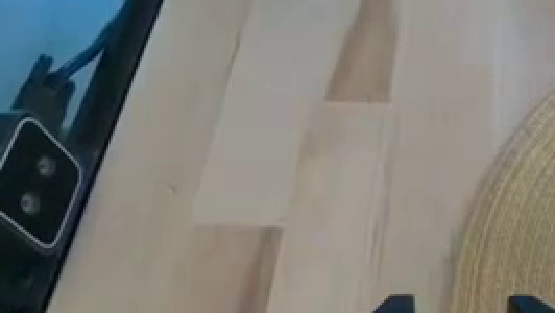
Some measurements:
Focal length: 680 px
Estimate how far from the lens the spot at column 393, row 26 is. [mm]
Close to 352 mm.
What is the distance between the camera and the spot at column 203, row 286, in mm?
The spot at column 203, row 286 sits about 290 mm away.
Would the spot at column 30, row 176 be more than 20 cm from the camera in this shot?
Yes.
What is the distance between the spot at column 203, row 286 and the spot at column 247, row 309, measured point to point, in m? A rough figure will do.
approx 0.02 m
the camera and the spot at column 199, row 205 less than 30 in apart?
Yes.
